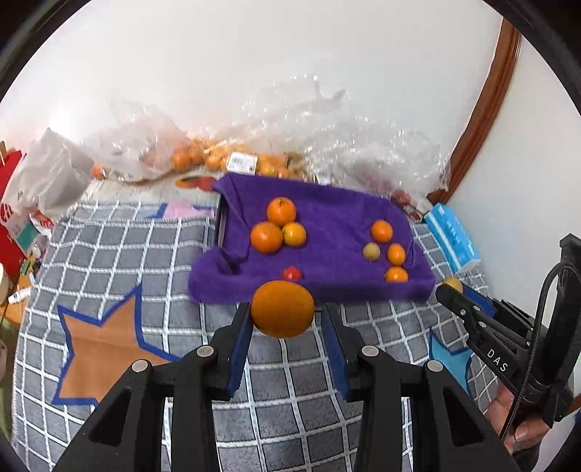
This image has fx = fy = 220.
The range from the camera to the spot at pixel (246,181) is 0.35 m.
The estimated distance from the spot at pixel (246,181) to the spot at pixel (424,88) is 0.51 m.
The distance from the camera to the spot at pixel (391,264) is 0.34 m.
Between the spot at pixel (424,88) and the spot at pixel (294,326), the greater distance from the camera belongs to the spot at pixel (424,88).
